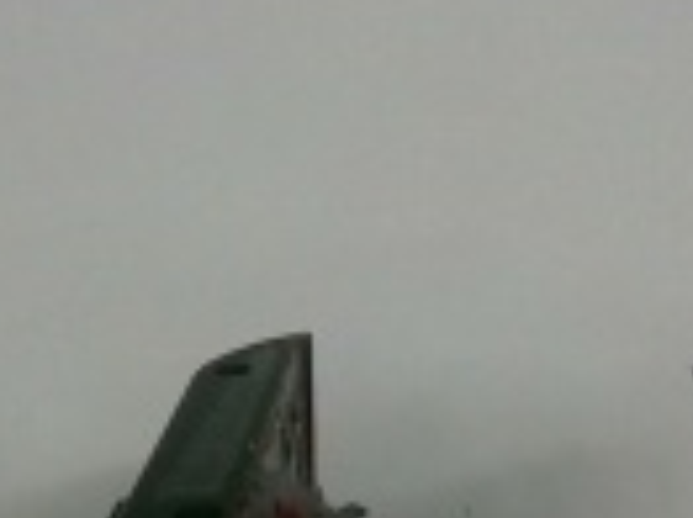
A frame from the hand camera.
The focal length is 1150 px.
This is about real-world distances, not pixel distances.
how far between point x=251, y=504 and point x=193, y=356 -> About 70 millimeters.
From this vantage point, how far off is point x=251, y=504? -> About 81 millimeters.
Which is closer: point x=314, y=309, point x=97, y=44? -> Point x=314, y=309.
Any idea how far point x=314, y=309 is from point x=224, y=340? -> About 13 millimeters.
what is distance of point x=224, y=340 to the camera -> About 151 millimeters.
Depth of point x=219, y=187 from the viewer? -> About 167 millimeters.
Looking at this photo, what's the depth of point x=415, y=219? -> About 166 millimeters.
